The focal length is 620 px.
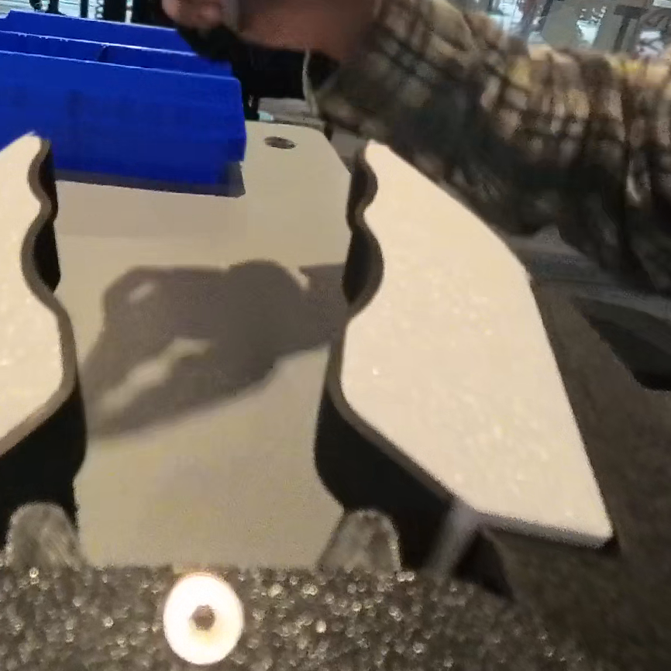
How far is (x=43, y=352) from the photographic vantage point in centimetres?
7.3

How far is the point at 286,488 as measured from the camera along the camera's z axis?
0.29 metres

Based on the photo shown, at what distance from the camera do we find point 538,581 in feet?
0.22

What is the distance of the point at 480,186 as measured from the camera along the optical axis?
39.0 centimetres

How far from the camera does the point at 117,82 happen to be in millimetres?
455

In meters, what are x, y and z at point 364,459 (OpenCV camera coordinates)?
(0.002, 0.012, 0.077)

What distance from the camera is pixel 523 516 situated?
7.2cm

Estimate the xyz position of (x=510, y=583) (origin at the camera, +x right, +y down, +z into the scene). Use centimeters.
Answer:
(1.4, 2.0, 6.7)

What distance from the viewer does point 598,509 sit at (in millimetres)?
74

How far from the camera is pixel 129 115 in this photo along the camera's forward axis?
1.564 ft

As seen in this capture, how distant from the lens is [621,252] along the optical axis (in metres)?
0.42

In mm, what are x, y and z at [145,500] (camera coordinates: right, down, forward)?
(-81, 64, 267)
